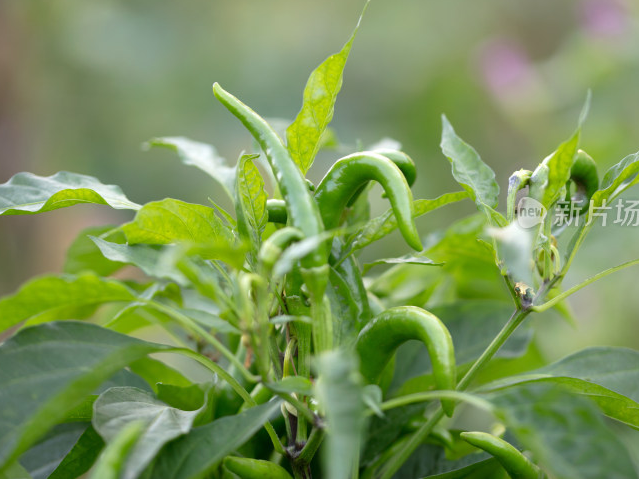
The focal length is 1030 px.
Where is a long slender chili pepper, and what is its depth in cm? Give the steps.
Pixel: (294, 211)
Opposite edges: (216, 83), (330, 347)
Apparent size = sqrt((330 - 216)**2 + (347 - 83)**2) = 288 px
Physical size ~ 11.1 cm
Depth = focal length * physical size / apparent size = 1030 * 11.1 / 288 = 39.7 cm
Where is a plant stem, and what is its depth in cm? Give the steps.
Pixel: (459, 387)
Opposite edges: (383, 477), (525, 311)
Apparent size = sqrt((525 - 383)**2 + (477 - 311)**2) = 218 px
Physical size ~ 9.0 cm
Depth = focal length * physical size / apparent size = 1030 * 9.0 / 218 = 42.5 cm
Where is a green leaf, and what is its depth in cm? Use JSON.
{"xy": [43, 303], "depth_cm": 38.8}
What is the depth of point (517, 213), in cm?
44.0
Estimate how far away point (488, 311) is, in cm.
51.8
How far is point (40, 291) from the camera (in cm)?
38.3
